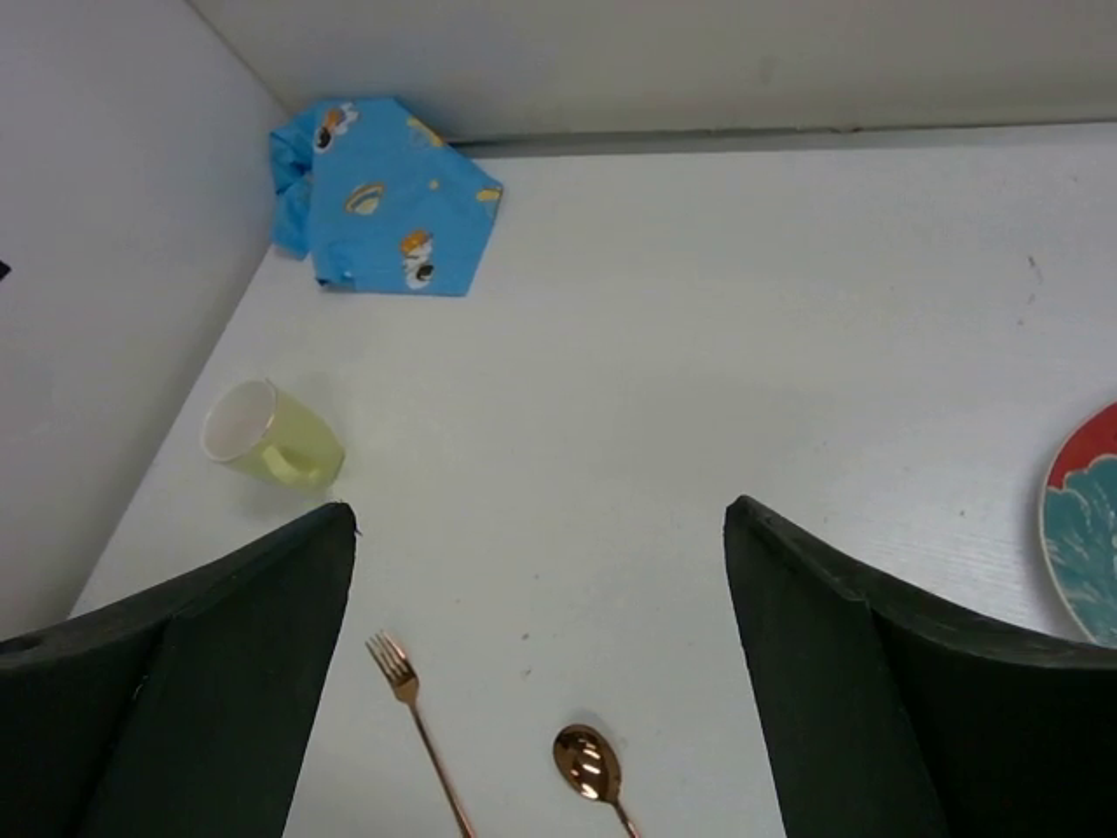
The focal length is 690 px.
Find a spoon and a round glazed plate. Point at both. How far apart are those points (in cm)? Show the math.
Spoon: at (587, 760), depth ≈ 46.1 cm
Round glazed plate: at (1079, 487), depth ≈ 42.0 cm
Difference in the image plane ≈ 35.5 cm
Depth difference = 46.1 - 42.0 = 4.1 cm
Total distance = sqrt(difference in the image plane^2 + depth difference^2) = sqrt(35.5^2 + 4.1^2) = 35.7 cm
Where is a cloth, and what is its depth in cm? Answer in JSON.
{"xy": [390, 210], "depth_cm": 79.6}
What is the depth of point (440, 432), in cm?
65.0
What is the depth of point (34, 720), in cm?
6.0
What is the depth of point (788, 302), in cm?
57.0
